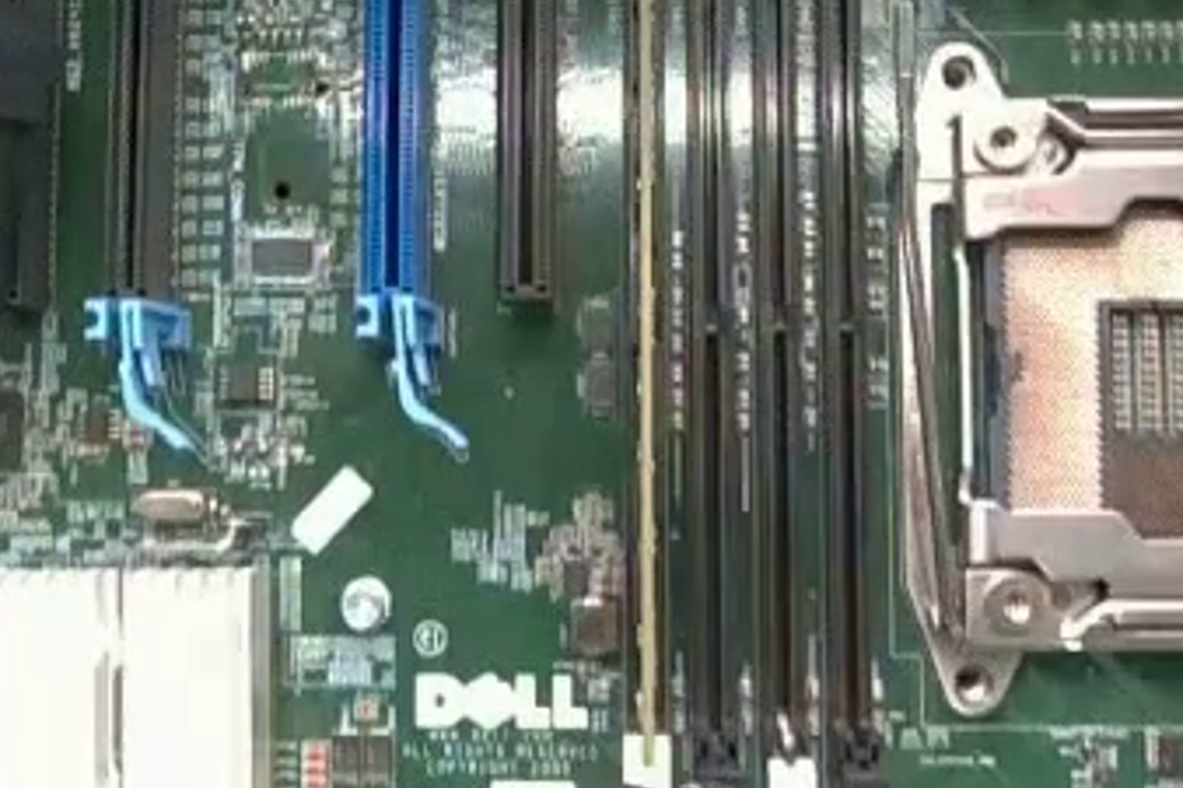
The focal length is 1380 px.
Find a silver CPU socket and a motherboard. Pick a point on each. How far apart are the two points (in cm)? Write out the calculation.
Silver CPU socket: at (1153, 309), depth ≈ 20.9 cm
Motherboard: at (715, 117), depth ≈ 21.5 cm
Offset across the image ≈ 7.3 cm
Depth offset = 21.5 - 20.9 = 0.6 cm
Distance = √(offset across the image² + depth offset²) = √(7.3² + 0.6²) = 7.3 cm
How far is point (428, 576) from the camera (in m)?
0.214
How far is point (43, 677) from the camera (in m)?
0.206
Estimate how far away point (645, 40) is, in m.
0.216
